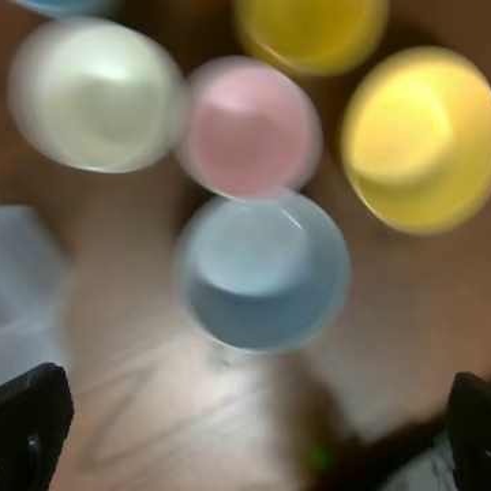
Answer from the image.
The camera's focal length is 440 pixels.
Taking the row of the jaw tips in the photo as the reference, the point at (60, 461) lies below it.
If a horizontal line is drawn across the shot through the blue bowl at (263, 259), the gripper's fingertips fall below it.
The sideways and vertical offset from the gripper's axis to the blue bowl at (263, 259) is 1 centimeter right and 9 centimeters down.
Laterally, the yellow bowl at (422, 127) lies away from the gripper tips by 13 centimeters right.
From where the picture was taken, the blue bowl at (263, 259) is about 35 centimeters away.
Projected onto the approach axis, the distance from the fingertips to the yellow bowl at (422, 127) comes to 28 centimeters.
